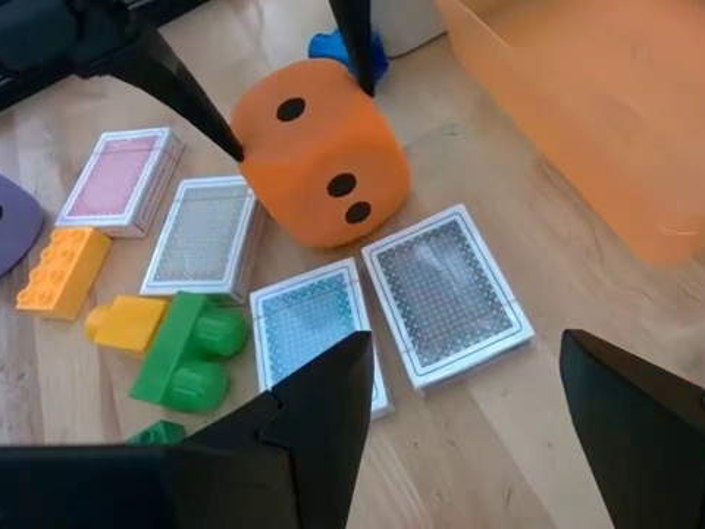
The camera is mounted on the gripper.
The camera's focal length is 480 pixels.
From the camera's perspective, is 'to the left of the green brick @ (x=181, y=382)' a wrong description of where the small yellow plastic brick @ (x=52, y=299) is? No.
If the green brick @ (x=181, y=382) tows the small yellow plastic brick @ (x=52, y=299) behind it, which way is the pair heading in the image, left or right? Right.
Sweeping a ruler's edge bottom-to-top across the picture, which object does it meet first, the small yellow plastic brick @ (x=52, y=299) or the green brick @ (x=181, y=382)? The green brick.
